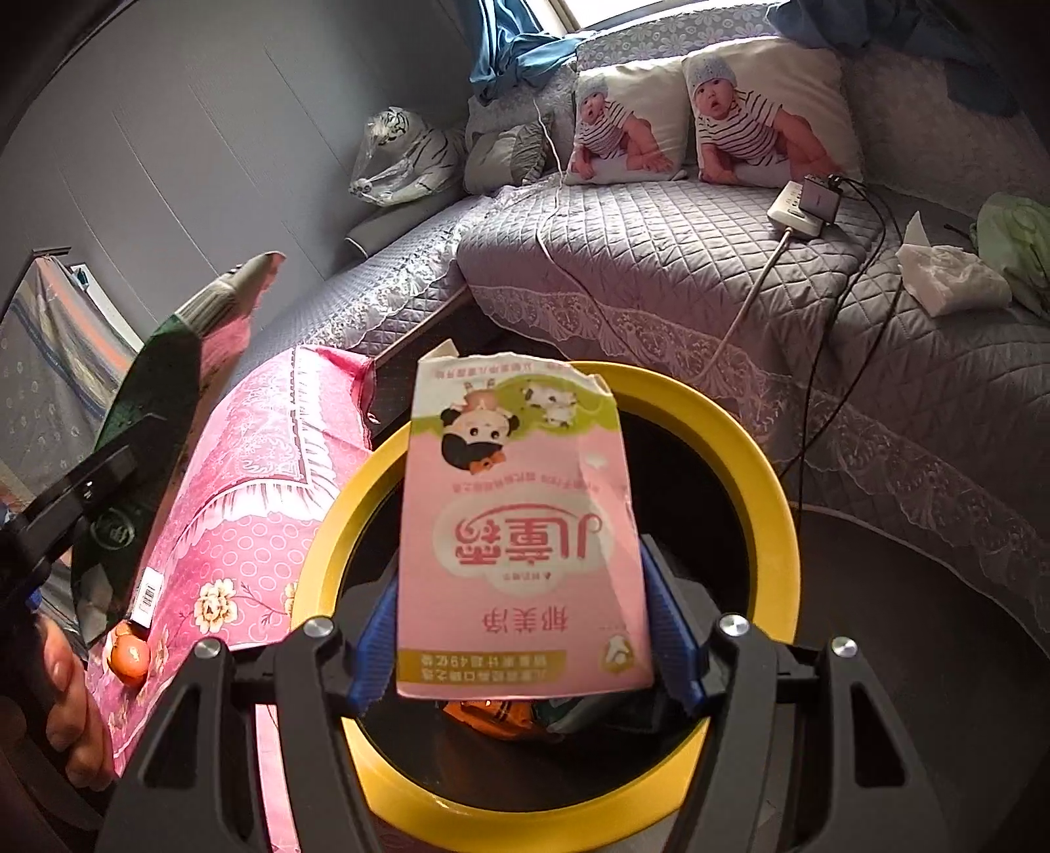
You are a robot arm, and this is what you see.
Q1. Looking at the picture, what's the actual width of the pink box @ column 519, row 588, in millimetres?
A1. 61

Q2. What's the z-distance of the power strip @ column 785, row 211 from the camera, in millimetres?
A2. 405

